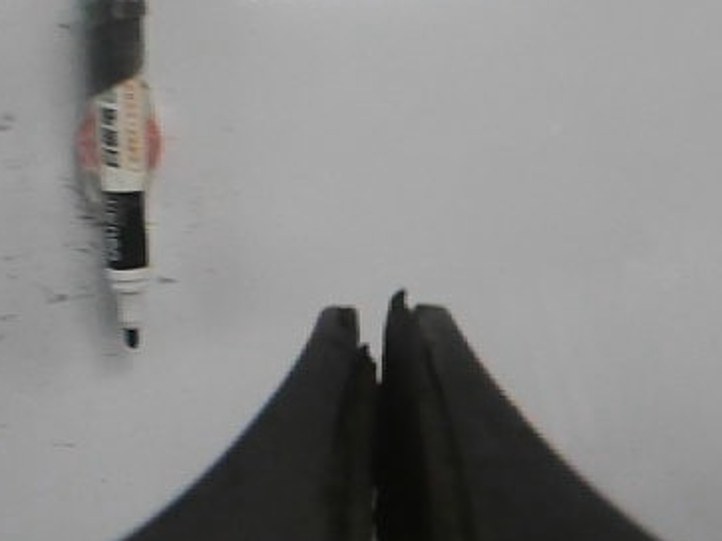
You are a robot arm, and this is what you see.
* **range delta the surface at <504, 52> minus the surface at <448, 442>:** 29 centimeters
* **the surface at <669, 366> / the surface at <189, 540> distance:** 38 centimeters
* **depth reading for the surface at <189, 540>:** 7 centimeters
